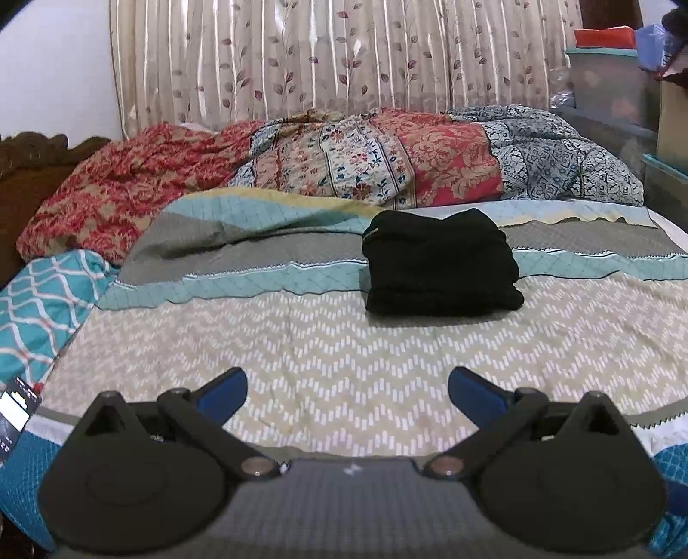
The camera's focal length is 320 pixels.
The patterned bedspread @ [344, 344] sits 402 millimetres from the camera.
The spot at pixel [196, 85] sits 1033 millimetres from the camera.
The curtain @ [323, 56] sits 1010 millimetres from the camera.
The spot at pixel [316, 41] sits 968 millimetres from the camera.
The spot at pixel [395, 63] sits 1058 millimetres from the camera.
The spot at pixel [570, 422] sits 70 millimetres from the camera.
